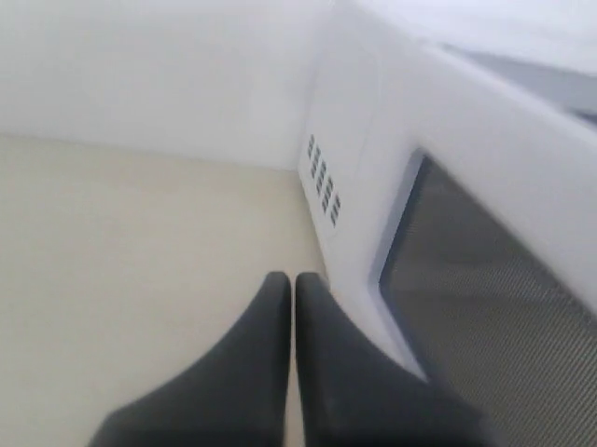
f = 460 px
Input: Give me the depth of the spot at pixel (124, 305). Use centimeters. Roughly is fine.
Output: It's about 40 centimeters away.
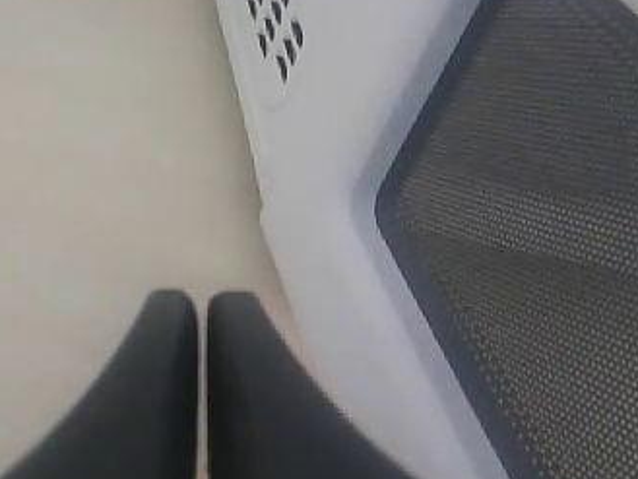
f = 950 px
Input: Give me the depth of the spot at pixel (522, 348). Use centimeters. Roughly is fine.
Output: It's about 29 centimeters away.
